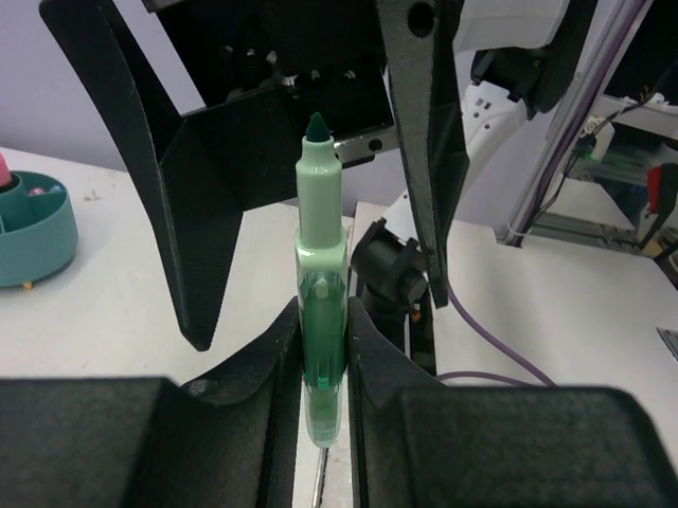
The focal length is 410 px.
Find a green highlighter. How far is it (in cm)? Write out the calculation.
Pixel: (321, 233)
Edge pixels: (298, 280), (346, 280)
Size in pixels = 346 − 298 = 48 px
True size ≈ 1.2 cm
Depth = focal length × true size / size in pixels = 410 × 1.2 / 48 = 10.2 cm
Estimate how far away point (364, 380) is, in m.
0.08
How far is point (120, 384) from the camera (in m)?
0.04
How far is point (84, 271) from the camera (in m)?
0.56
